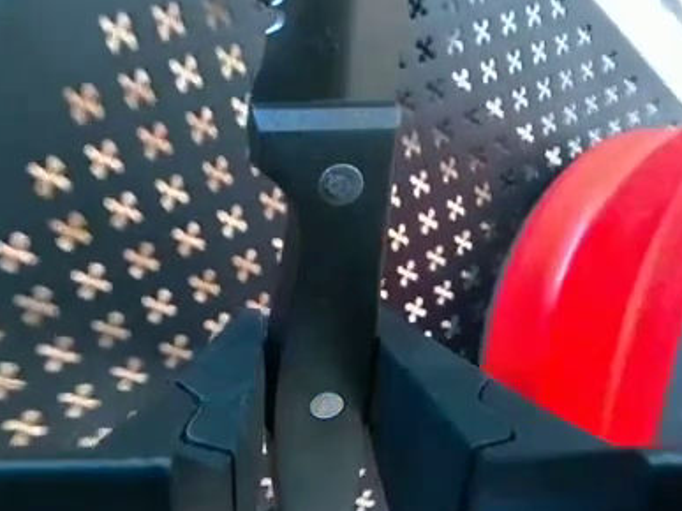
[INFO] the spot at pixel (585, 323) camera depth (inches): 5
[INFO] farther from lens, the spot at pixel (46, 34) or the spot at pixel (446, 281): spot at pixel (446, 281)
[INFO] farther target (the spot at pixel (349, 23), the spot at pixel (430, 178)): spot at pixel (430, 178)
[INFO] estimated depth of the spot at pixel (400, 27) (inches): 3
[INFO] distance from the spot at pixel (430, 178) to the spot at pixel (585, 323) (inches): 2
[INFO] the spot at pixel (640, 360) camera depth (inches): 5
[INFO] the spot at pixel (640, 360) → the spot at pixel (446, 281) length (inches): 2
